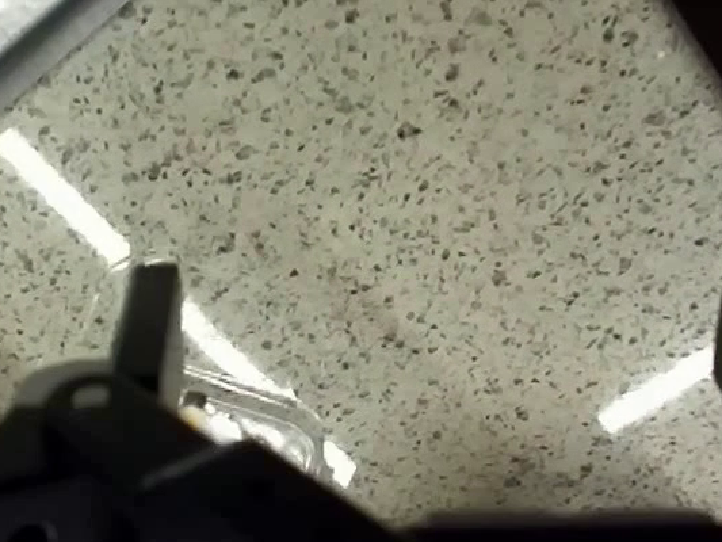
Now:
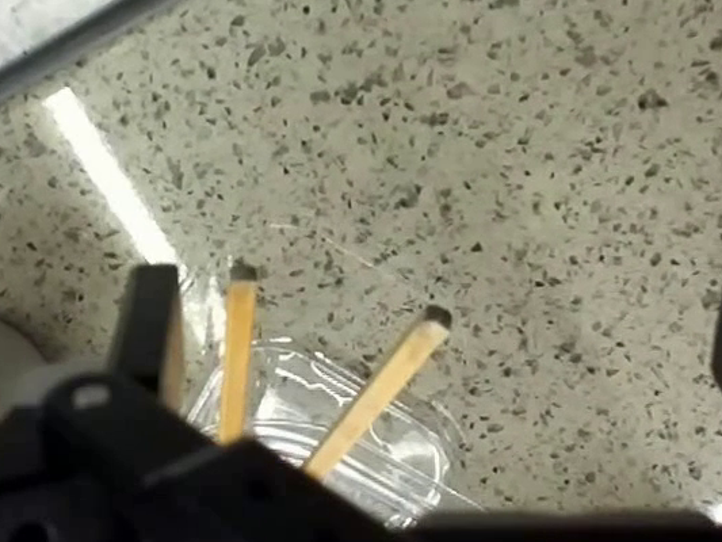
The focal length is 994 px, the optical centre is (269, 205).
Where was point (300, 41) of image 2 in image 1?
[100, 137]
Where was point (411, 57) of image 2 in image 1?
[197, 133]
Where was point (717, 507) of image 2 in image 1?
[546, 438]
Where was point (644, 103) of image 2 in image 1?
[402, 134]
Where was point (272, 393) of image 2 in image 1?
hidden
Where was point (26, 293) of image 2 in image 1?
out of view
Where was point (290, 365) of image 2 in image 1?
hidden
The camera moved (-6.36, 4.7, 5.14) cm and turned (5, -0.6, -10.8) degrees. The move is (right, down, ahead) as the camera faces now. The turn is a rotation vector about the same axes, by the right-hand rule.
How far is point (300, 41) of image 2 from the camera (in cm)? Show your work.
In image 1: (100, 137)
Lens distortion: small
With the camera's turn undone = (100, 137) rotated by (-5, 0.6, 10.8) degrees = (119, 194)
Disparity in x = 119 - 300 = -181 px
Pixels from centre = 119 - 269 = -150 px
Depth = (focal length * move right - pixels from centre * move ahead) / disparity = (994 * (-6.36) - (-150) * 5.14) / (-181) = (-6321.84 - (-771)) / (-181) = -5550.84 / (-181) = 30.7 cm
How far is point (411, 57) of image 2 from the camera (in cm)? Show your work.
In image 1: (197, 133)
Lens distortion: small
With the camera's turn undone = (197, 133) rotated by (-5, 0.6, 10.8) degrees = (214, 208)
Disparity in x = 214 - 411 = -197 px
Pixels from centre = 214 - 269 = -55 px
Depth = (focal length * move right - pixels from centre * move ahead) / disparity = (994 * (-6.36) - (-55) * 5.14) / (-197) = (-6321.84 - (-282.7)) / (-197) = -6039.14 / (-197) = 30.7 cm
